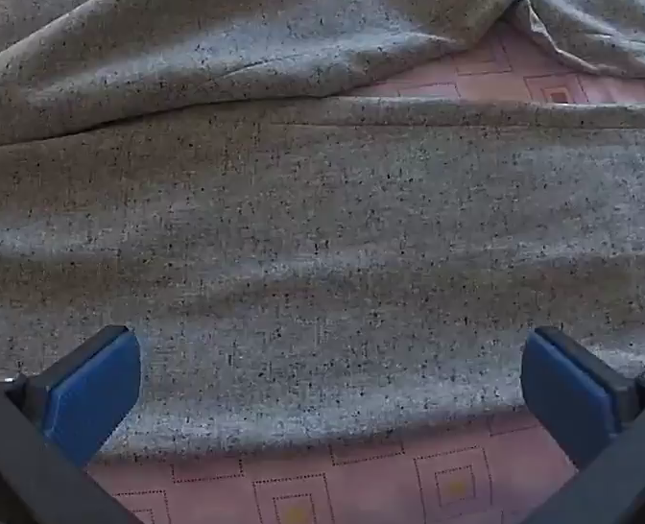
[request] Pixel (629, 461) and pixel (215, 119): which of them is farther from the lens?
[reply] pixel (215, 119)
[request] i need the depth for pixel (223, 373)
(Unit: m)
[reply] 0.360
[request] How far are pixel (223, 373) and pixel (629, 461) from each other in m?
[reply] 0.296
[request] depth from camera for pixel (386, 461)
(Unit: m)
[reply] 0.347
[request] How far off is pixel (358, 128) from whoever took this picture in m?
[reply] 0.403
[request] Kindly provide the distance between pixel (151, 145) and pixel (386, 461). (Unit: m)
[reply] 0.214
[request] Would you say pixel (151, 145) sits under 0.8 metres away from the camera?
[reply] Yes.
